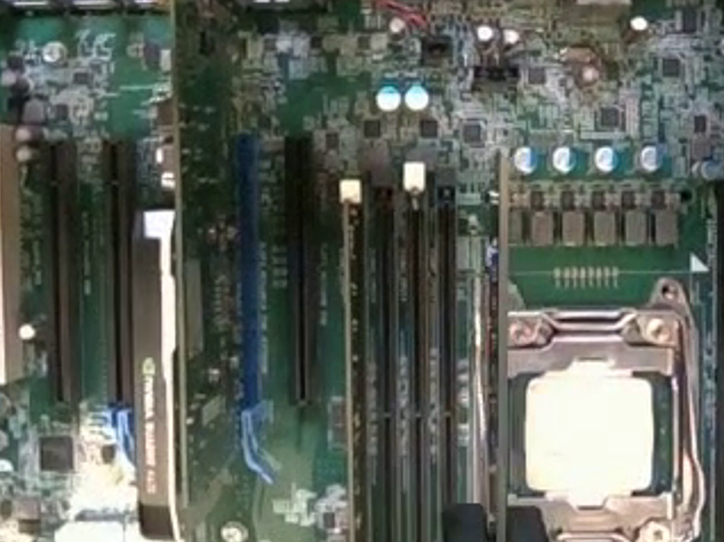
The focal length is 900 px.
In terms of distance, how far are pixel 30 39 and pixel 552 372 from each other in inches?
8.26

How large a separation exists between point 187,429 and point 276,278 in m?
0.08

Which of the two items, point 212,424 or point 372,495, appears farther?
point 372,495

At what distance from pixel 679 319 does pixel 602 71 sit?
8.8 centimetres

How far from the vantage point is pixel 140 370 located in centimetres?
24.2

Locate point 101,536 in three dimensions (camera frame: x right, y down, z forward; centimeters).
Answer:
(-8.8, 9.0, 31.0)

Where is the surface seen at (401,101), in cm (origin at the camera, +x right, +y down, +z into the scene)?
(1.4, -5.7, 30.1)

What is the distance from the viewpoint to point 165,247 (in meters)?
0.24

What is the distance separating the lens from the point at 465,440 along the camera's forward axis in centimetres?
30.4

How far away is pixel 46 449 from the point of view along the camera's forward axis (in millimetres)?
318

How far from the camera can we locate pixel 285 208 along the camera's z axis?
30.6 centimetres

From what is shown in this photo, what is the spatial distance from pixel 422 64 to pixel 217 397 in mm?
128

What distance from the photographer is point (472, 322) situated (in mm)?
303

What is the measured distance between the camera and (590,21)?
0.29 metres

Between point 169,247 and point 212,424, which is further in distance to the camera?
point 212,424

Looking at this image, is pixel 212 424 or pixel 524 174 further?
pixel 524 174

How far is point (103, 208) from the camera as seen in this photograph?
11.97 inches

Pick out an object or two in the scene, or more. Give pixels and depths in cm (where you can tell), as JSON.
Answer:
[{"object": "motherboard", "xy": [609, 112], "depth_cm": 29.6}, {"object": "CPU socket", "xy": [590, 436], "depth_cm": 29.5}, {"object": "ram", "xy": [495, 388]}]
